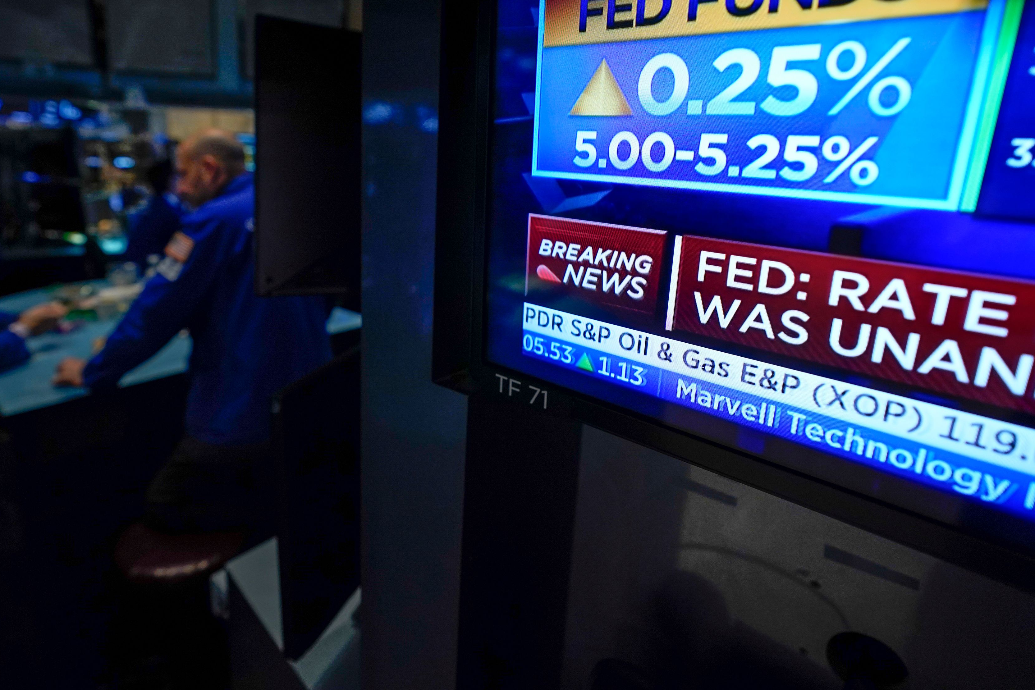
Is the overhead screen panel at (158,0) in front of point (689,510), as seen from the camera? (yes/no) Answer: No.
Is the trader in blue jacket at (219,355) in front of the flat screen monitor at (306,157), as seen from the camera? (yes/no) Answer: No.
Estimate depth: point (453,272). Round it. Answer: About 78 cm.
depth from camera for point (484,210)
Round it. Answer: About 74 cm.
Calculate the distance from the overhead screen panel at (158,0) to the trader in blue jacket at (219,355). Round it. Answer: About 258 cm.
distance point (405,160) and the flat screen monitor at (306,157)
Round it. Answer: About 26 cm.
